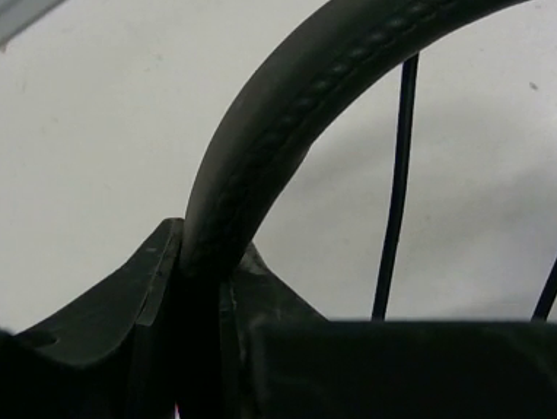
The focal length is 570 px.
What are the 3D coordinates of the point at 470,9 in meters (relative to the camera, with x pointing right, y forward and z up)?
(0.031, 0.093, 0.032)

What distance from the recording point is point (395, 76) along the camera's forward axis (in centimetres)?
34.5

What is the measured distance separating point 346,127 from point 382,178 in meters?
0.038

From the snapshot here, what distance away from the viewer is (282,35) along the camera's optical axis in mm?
366

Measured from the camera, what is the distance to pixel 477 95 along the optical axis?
1.079 ft

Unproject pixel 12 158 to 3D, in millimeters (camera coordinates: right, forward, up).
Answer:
(-217, 445, 41)

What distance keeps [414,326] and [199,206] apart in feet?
0.244

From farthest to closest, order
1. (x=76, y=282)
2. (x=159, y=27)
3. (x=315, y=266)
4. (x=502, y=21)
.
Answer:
1. (x=76, y=282)
2. (x=159, y=27)
3. (x=315, y=266)
4. (x=502, y=21)

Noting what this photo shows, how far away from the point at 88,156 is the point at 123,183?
0.038 meters

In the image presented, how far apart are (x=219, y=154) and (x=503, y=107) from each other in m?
0.261

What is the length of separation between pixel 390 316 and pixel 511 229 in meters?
0.084

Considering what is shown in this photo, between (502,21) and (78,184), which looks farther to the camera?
(78,184)

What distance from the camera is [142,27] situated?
1.319ft

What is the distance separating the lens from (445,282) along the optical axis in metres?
0.338

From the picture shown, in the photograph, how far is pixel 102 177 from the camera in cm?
41.6

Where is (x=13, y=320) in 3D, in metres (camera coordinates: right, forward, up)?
(-0.214, 0.447, -0.090)

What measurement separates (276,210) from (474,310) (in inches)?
5.09

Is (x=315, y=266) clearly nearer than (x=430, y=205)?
No

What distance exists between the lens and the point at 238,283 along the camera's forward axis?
101 mm

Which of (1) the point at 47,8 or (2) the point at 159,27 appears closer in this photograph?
(2) the point at 159,27

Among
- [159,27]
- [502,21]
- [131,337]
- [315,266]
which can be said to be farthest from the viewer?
[159,27]

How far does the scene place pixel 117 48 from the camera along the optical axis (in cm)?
40.9

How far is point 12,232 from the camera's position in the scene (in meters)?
0.447
